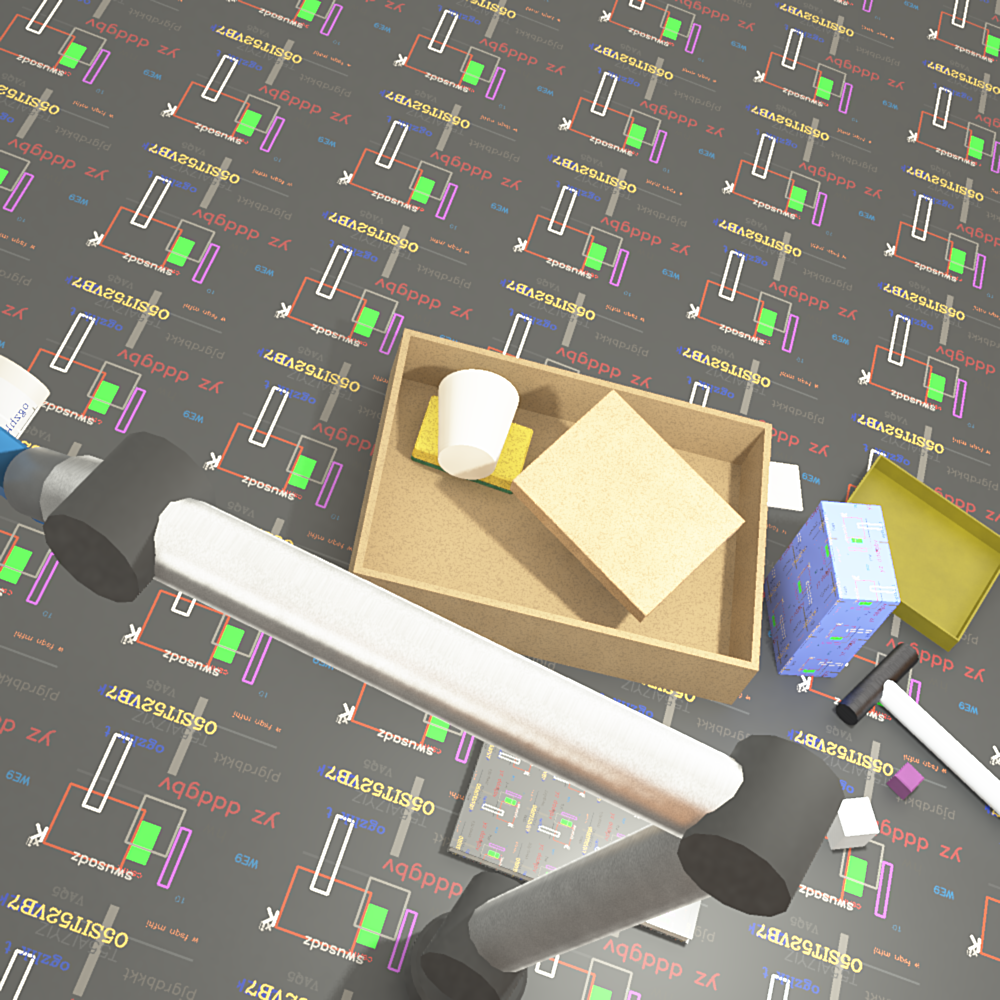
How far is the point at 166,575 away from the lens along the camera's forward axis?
1.182 metres

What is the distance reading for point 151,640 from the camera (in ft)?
5.493

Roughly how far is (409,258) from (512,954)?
86.6cm

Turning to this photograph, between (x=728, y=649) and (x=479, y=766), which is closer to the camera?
(x=479, y=766)

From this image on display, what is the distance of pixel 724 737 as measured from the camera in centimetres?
176.8

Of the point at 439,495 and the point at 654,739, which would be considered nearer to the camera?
the point at 654,739

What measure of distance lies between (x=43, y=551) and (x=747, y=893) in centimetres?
83.3

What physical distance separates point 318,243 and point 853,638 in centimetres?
72.1

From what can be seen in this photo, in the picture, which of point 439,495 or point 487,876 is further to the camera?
point 439,495

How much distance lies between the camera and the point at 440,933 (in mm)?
1474

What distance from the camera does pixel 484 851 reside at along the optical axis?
64.09 inches

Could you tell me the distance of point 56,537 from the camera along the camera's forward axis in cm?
118.7

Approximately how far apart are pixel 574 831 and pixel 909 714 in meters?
0.384

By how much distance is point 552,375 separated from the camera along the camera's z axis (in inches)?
73.59

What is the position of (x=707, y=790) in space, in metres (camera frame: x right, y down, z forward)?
(0.131, 0.183, 1.134)

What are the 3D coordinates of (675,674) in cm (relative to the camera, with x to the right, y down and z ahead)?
(17.1, 17.0, 175.5)

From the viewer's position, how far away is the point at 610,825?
1.672 m

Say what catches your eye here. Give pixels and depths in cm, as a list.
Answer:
- hammer [916, 720]: 180.6 cm
- tray [931, 552]: 195.2 cm
